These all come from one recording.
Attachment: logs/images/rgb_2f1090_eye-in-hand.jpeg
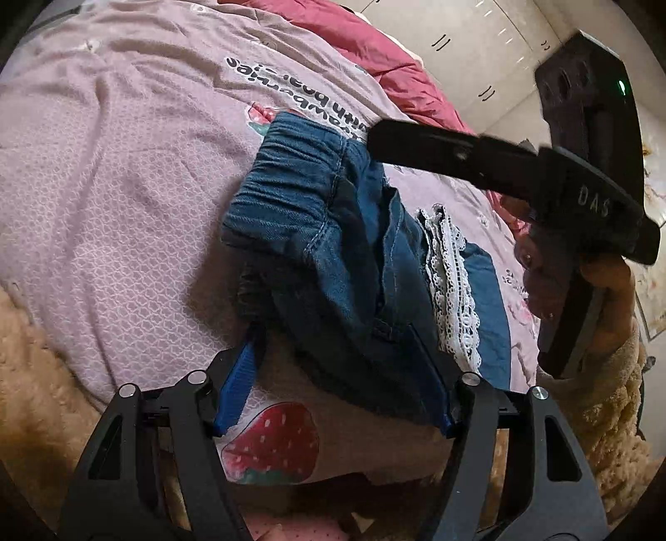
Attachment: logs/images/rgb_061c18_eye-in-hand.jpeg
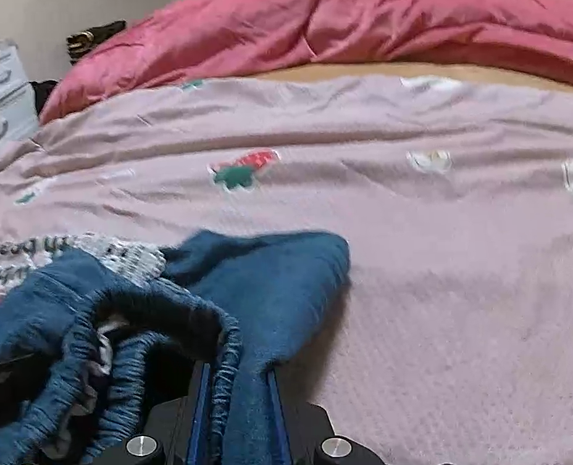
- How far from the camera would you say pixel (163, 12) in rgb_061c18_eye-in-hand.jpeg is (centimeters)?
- 73 centimetres
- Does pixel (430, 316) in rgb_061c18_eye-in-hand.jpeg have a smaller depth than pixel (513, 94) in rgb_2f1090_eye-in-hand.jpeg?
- yes
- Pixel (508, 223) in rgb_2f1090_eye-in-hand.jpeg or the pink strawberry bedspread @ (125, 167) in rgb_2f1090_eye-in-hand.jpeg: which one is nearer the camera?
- the pink strawberry bedspread @ (125, 167) in rgb_2f1090_eye-in-hand.jpeg
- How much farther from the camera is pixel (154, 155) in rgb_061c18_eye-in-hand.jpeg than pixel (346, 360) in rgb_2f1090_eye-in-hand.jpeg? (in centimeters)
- 28 centimetres
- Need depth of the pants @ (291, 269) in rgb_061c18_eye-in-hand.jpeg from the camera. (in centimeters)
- 18 centimetres
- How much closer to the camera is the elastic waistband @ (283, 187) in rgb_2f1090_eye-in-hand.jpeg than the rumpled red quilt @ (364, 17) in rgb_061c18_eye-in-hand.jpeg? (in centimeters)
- 50 centimetres
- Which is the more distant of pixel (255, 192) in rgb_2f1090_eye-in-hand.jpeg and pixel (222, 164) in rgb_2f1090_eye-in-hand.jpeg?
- pixel (222, 164) in rgb_2f1090_eye-in-hand.jpeg
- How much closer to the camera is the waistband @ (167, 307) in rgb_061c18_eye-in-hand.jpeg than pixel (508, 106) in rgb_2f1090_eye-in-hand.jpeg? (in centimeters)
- 191 centimetres
